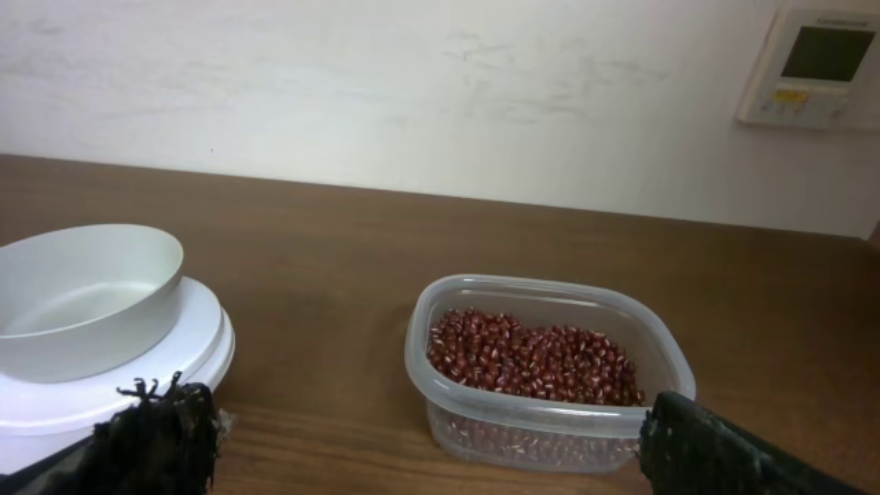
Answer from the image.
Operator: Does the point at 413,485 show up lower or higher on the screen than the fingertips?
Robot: Lower
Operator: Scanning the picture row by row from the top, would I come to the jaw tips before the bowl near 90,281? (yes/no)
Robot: No
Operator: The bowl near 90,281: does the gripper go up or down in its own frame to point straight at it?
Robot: Down
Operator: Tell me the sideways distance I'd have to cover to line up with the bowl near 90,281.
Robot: 9.8 inches left
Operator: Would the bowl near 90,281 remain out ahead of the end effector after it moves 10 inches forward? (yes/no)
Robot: No
